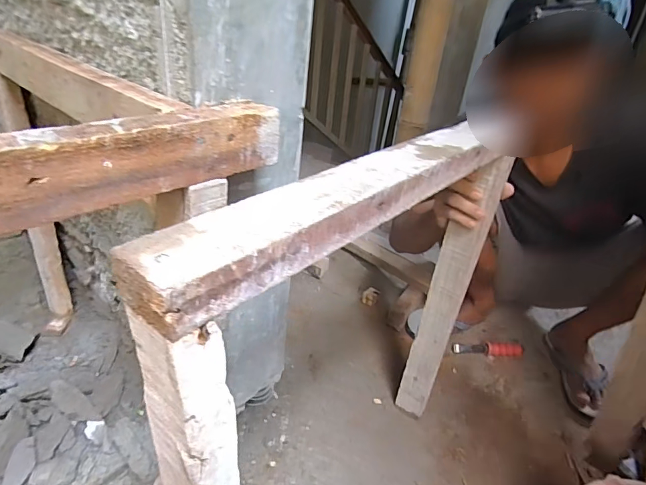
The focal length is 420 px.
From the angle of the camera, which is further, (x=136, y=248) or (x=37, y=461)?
(x=37, y=461)

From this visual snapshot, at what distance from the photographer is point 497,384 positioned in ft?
3.16

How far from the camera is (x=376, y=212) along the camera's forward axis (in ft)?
1.09

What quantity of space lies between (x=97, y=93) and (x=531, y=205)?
0.82 m

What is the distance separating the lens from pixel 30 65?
56.5cm

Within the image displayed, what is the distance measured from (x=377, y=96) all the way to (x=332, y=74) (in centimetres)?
52.6

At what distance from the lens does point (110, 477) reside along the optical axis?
690mm

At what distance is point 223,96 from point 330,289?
82.1cm

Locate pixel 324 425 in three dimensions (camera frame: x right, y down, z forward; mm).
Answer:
(2, 352, 814)

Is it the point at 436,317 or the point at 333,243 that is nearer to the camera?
the point at 333,243

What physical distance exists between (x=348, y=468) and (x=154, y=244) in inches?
26.29

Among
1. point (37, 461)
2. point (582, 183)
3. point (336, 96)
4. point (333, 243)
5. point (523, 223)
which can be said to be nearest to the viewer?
point (333, 243)

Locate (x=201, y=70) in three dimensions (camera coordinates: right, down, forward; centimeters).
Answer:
(-11.1, -15.7, 38.5)

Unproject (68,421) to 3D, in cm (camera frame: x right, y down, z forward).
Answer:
(-43.4, 30.5, 71.8)

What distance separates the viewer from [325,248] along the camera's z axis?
293 mm

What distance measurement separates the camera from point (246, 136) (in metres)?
0.40

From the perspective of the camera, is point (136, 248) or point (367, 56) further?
point (367, 56)

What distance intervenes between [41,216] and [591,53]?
2.796ft

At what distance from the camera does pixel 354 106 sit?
2.66 meters

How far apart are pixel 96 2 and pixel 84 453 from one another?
673 mm

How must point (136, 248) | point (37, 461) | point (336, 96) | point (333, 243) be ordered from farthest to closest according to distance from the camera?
point (336, 96)
point (37, 461)
point (333, 243)
point (136, 248)

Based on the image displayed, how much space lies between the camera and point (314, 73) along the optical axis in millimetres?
2294

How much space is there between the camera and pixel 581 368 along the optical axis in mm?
961
